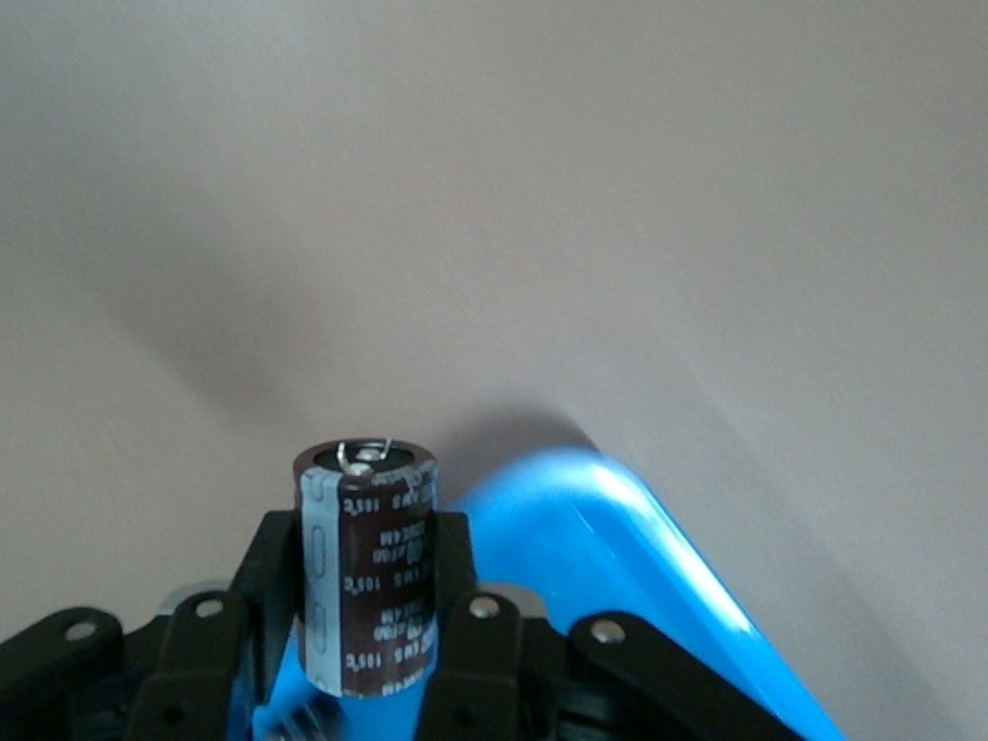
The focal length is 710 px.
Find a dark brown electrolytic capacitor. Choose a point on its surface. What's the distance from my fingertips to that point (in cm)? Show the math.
Where the fingertips would meet: at (363, 577), depth ≈ 16.4 cm
Dark brown electrolytic capacitor: at (366, 569), depth ≈ 13.8 cm
Ahead = object depth − fingertip depth = 13.8 − 16.4 = -2.6 cm
Right of the fingertips ≈ 0.2 cm
Down from the fingertips ≈ -1.1 cm
Distance = √(ahead² + right² + down²) = √((-2.6)² + 0.2² + (-1.1)²) = 2.8 cm
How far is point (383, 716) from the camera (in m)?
0.26
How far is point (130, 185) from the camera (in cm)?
24.3
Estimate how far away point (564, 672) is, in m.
0.11
